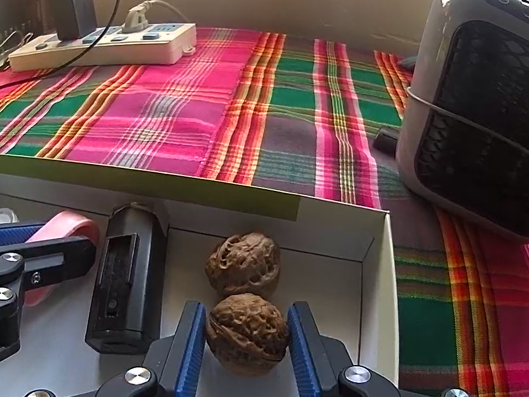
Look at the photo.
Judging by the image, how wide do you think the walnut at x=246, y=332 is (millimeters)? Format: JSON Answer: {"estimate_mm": 27}
